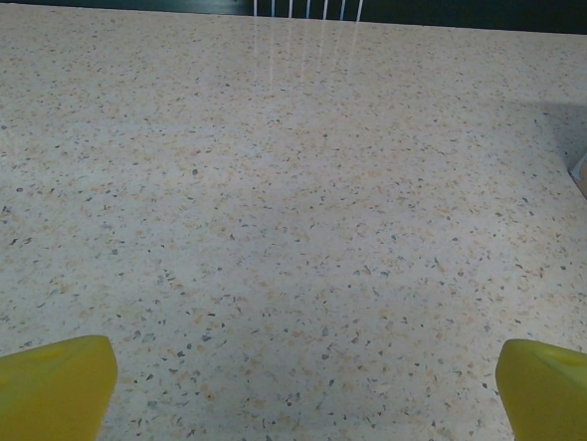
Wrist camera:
Input: Can you estimate how far the surface at (537, 78) is from the surface at (315, 308), in centimeters? No need to be exact.
Output: 33 cm
Input: Which is the far one, the surface at (466, 71) or the surface at (89, 261)?
Output: the surface at (466, 71)
Input: What depth would a depth sensor at the camera report for the surface at (537, 78), in centimeters? No need to be exact.
Output: 36 cm
